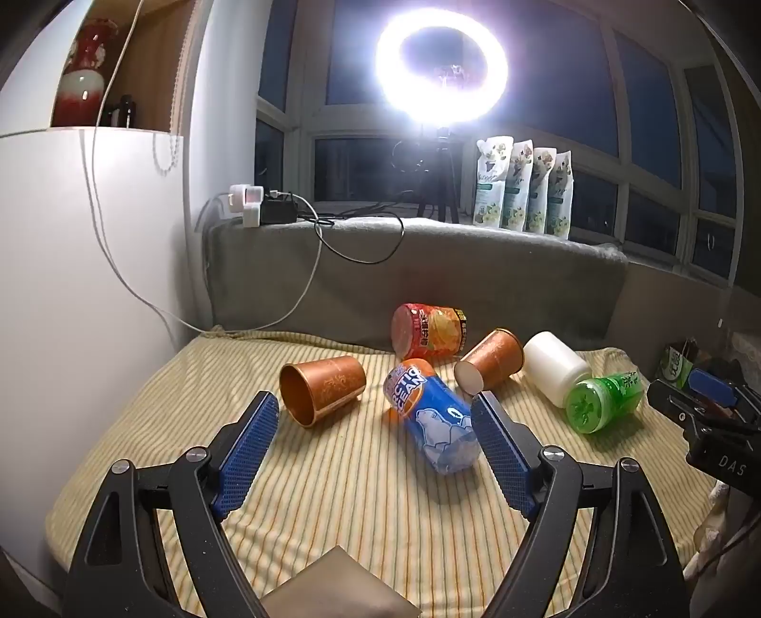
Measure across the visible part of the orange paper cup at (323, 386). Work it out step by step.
True size ≈ 6.0 cm
Edges: (308, 361), (337, 408)
Size in pixels = √((337 − 308)² + (408 − 361)²) = 55 px
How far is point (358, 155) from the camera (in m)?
1.116
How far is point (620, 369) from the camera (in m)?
0.380
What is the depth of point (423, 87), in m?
0.433
